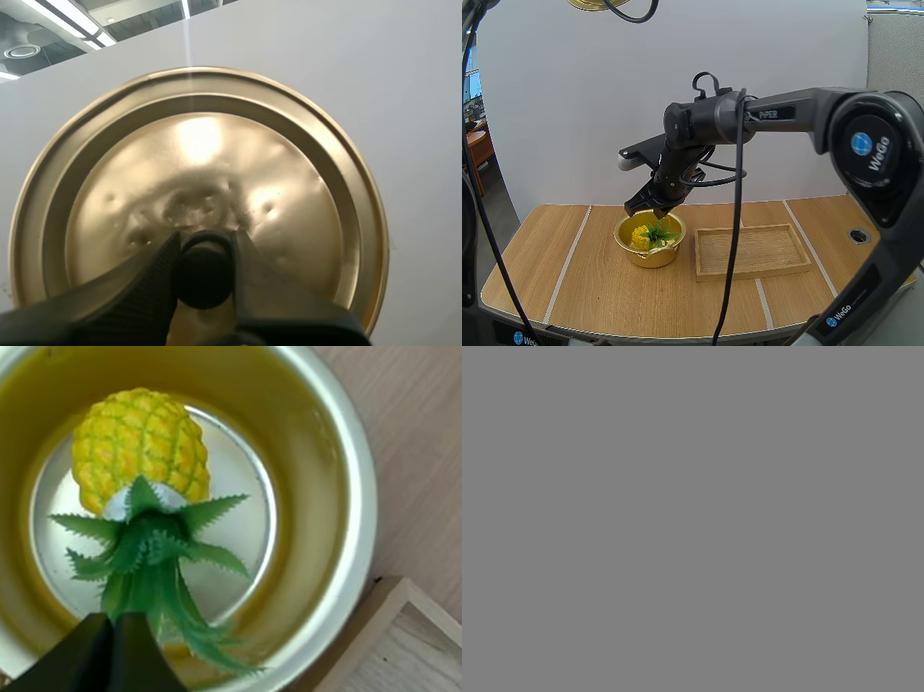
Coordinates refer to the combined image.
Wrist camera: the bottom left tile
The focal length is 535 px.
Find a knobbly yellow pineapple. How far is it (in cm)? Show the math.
Location: (141, 448)
Endpoints: (71, 456), (202, 440)
Apparent span = sqrt((202 - 71)^2 + (456 - 440)^2) = 132 px
Physical span ≈ 5.5 cm
Depth = focal length * physical span / apparent span = 535 * 5.5 / 132 = 22.3 cm
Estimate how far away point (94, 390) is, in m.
0.249
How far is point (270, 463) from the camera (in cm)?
25.8
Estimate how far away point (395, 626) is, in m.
0.249
